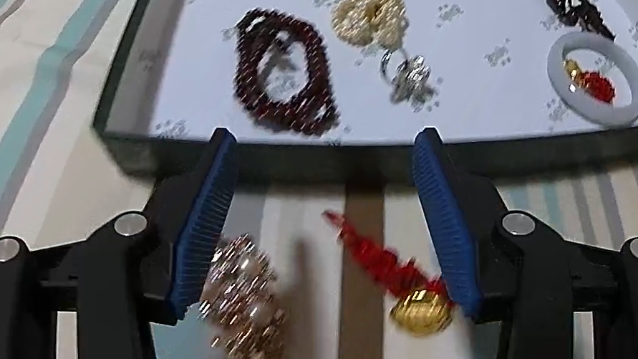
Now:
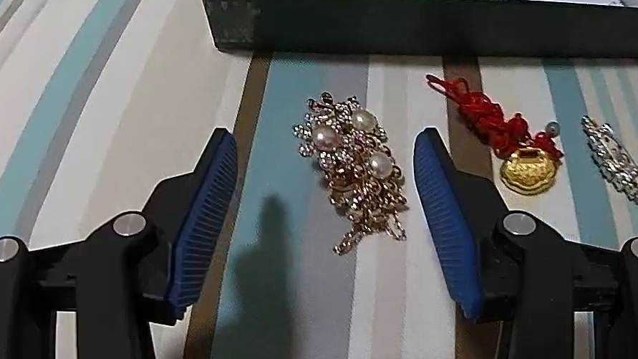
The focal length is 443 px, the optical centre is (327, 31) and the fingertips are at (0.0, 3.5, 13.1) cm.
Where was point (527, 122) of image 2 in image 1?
[421, 269]
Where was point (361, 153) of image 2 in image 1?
[242, 303]
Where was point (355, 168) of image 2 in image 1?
[233, 318]
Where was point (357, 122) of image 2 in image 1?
[241, 270]
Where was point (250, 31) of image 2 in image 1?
[148, 163]
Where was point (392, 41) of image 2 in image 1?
[287, 177]
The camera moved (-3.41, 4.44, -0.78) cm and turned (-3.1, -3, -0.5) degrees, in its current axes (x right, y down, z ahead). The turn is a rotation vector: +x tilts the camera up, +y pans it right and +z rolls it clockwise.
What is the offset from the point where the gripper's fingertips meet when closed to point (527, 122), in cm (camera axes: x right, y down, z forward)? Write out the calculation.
In image 1: (421, 269)
Lens distortion: too large to triangulate
Depth by eye ≈ 16.4 cm
Right of the camera ≈ 8.1 cm
Down from the camera ≈ 3.7 cm
Offset = (right, down, depth) - fingertips = (8.1, 3.7, 16.4) - (0.0, 3.5, 13.1) = (8.1, 0.2, 3.3) cm
Between the fingers? no
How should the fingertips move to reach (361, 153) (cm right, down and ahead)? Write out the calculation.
In image 1: (242, 303)
Lens distortion: too large to triangulate
Depth by eye ≈ 14.5 cm
Right of the camera = (x - centre x) × depth / focal length = (361 - 327) × 14.5 / 443 = 1.1 cm
Down from the camera = (y - centre y) × depth / focal length = (153 - 31) × 14.5 / 443 = 4.0 cm
Offset = (right, down, depth) - fingertips = (1.1, 4.0, 14.5) - (0.0, 3.5, 13.1) = (1.1, 0.5, 1.4) cm
Between the fingers? maybe
